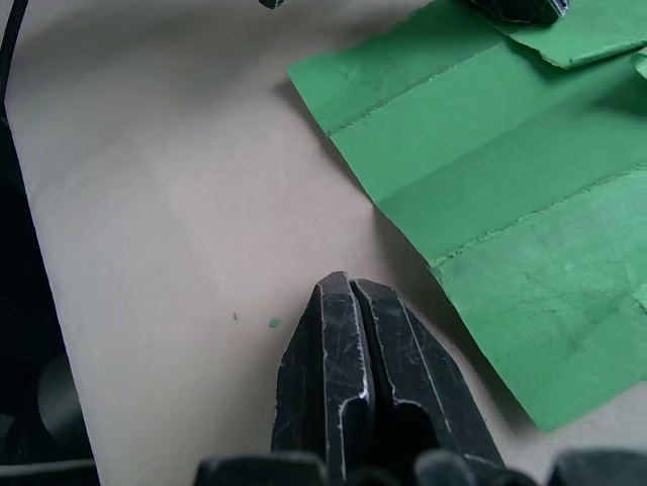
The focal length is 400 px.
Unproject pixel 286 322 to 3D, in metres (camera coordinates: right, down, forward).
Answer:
(-0.010, 0.023, 0.109)

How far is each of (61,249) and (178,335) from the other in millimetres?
66

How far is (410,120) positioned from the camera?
13.2 centimetres

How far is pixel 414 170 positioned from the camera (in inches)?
4.83

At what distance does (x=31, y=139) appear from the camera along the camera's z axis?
0.183 m

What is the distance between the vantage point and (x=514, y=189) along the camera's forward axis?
0.106m

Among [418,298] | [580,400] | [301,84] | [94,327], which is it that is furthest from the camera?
[301,84]

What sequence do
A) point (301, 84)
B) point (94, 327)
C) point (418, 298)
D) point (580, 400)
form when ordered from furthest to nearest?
point (301, 84)
point (94, 327)
point (418, 298)
point (580, 400)

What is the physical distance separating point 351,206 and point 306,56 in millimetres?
76

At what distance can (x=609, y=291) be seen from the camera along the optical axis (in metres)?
0.087

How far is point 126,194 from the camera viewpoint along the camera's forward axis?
0.489 feet

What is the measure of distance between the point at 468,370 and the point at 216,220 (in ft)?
0.294

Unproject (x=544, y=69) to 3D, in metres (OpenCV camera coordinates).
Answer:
(0.073, -0.056, 0.128)

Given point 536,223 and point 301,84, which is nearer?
point 536,223

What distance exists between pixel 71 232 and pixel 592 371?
167mm

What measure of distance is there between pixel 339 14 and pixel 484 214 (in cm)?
11.7

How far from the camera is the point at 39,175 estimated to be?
0.168 m

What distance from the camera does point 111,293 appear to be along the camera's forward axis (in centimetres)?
12.8

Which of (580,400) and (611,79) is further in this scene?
(611,79)

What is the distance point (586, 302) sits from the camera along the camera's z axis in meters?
0.087

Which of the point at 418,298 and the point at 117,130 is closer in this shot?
the point at 418,298

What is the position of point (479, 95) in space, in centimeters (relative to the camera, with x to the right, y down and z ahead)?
(5.2, -4.8, 12.9)

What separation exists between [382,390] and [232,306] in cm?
6.5
